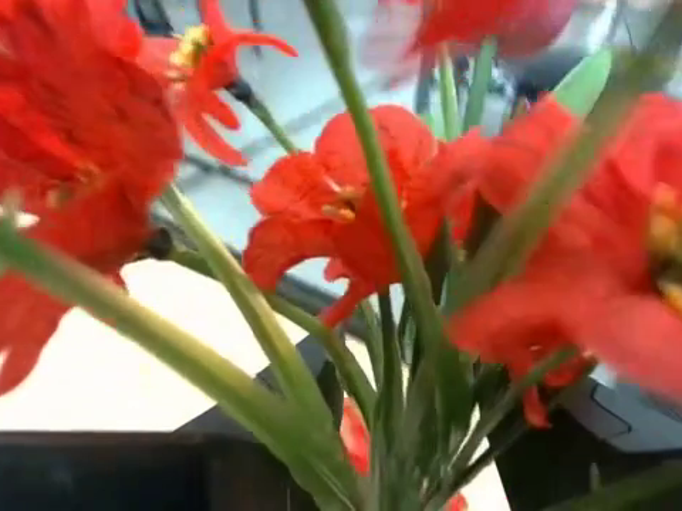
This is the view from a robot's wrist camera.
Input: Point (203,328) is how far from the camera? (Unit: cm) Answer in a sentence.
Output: I'd estimate 40.8cm.
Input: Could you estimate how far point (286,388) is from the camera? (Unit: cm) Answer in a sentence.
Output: It's roughly 7.0cm from the lens.
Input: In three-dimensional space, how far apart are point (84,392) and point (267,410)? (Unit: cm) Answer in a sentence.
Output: It comes to 35.8cm.
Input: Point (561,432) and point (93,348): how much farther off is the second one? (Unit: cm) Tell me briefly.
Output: Roughly 32.6cm.
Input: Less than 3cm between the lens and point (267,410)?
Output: No
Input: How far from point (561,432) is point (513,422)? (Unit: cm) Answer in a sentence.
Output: I'd say 1.6cm.
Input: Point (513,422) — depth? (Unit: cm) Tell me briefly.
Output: Maybe 8.0cm.
